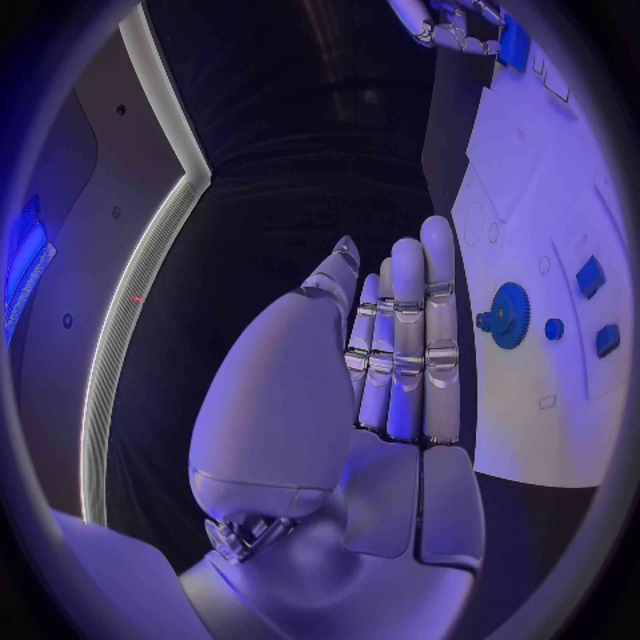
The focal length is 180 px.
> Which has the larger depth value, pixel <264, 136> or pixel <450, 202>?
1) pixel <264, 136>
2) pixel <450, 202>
1
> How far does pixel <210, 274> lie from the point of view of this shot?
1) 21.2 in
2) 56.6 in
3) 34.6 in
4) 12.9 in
3
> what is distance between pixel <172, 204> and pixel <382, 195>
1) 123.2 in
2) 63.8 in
2
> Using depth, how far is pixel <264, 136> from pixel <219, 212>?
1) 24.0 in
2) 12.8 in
1
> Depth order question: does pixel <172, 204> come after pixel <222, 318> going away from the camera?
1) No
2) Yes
2
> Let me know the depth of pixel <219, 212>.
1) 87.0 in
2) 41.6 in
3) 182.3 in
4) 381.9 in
2
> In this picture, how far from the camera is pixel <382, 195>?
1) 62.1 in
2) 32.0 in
2
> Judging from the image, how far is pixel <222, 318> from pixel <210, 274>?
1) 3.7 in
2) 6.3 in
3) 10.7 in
3
